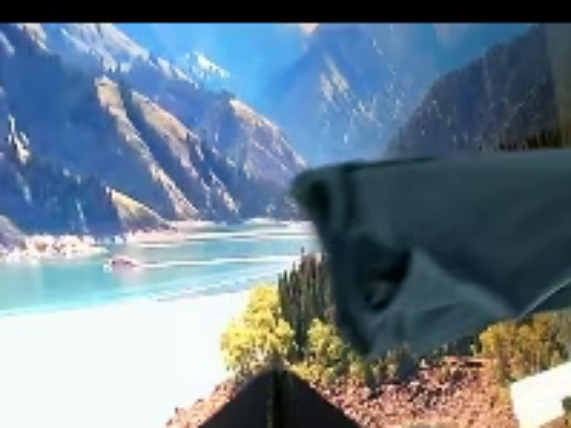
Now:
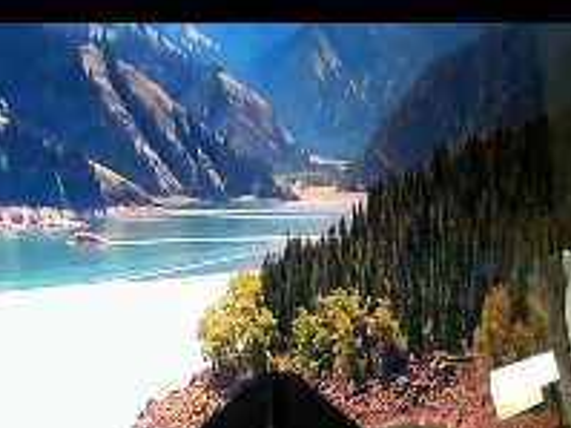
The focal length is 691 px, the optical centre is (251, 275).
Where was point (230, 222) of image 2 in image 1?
[246, 243]
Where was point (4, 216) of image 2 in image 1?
[28, 245]
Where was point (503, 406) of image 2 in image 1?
[523, 419]
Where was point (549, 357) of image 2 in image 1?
[568, 369]
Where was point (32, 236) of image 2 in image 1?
[56, 263]
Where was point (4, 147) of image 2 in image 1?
[26, 179]
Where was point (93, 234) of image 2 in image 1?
[112, 259]
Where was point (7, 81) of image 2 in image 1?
[27, 116]
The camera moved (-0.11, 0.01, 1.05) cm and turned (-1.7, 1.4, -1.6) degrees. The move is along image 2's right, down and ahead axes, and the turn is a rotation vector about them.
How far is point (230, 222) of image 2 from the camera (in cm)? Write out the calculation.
Same point in image 1: (246, 243)
Lens distortion: small
Without the rotation = (246, 243) rotated by (1.7, -1.4, 1.6) degrees = (230, 222)
Disparity in x = 230 - 230 = 0 px, too small to triangulate
Estimated depth ≈ 49.8 cm
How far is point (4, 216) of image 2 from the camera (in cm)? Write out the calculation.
Same point in image 1: (28, 245)
Lens distortion: small
Without the rotation = (28, 245) rotated by (1.7, -1.4, 1.6) degrees = (10, 218)
Disparity in x = 10 - 4 = 6 px, too small to triangulate
Estimated depth ≈ 38.8 cm
